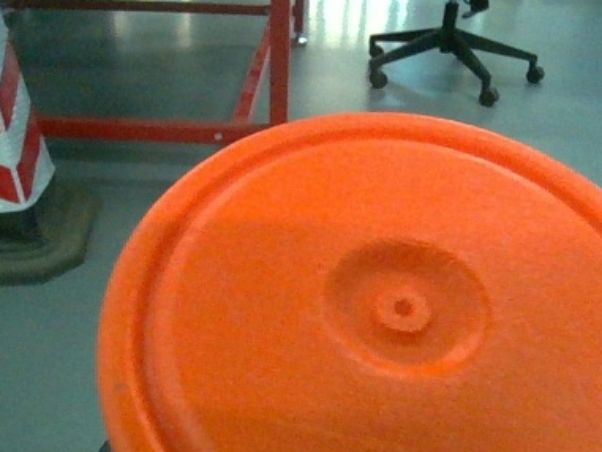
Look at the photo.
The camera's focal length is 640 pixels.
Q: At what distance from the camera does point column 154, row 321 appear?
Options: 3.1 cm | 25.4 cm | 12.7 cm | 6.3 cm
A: 6.3 cm
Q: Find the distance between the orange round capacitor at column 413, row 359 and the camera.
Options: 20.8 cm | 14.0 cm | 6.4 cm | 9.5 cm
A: 6.4 cm
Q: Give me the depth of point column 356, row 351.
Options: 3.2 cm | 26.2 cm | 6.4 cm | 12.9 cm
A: 6.4 cm
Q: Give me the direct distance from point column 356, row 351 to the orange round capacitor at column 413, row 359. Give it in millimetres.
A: 6 mm
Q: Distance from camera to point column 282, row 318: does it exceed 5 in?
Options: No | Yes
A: No
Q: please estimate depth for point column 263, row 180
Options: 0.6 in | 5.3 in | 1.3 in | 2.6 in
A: 2.6 in
